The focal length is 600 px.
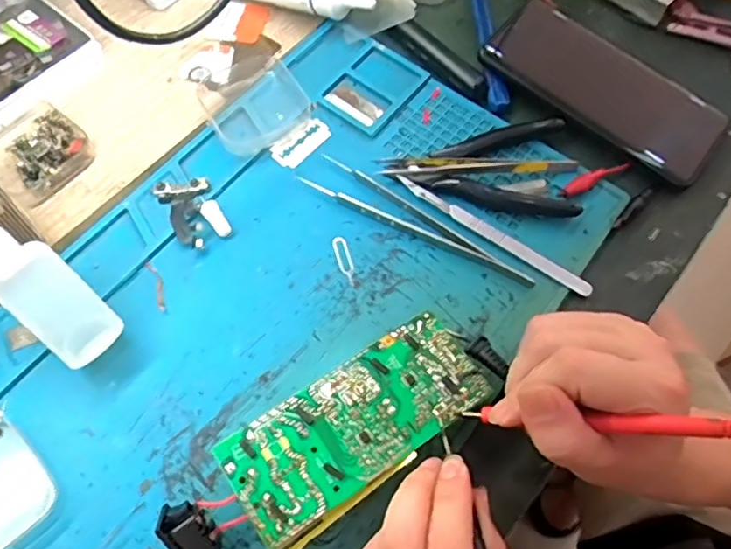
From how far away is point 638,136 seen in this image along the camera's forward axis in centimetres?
48.6

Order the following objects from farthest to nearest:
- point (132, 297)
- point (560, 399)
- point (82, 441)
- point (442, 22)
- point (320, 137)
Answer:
1. point (442, 22)
2. point (320, 137)
3. point (132, 297)
4. point (82, 441)
5. point (560, 399)

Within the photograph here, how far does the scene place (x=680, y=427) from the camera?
241mm

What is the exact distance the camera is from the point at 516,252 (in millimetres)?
362

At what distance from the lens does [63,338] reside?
308 mm

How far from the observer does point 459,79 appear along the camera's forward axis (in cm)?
41.6

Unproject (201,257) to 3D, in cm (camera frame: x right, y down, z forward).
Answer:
(-9.8, -1.0, 35.8)

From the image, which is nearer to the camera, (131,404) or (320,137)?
(131,404)

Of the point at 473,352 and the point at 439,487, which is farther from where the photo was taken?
the point at 473,352

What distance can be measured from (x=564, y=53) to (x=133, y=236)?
0.35 m

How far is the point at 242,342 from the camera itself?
0.34 meters

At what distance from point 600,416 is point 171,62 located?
0.36 meters

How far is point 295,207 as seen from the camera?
37.8 centimetres

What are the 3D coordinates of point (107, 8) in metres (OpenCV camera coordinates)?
(-0.198, -0.205, 0.461)

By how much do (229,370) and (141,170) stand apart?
6.08 inches

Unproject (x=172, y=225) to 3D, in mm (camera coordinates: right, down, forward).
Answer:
(-117, -30, 363)

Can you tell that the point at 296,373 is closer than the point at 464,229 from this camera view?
Yes

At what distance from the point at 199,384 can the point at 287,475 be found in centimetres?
7.6

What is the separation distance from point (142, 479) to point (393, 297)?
6.57 inches

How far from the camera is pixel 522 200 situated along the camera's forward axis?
378 mm

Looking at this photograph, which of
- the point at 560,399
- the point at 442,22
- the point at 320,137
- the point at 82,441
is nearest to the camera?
the point at 560,399

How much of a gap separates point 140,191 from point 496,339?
0.772ft

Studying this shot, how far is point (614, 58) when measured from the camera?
429 mm
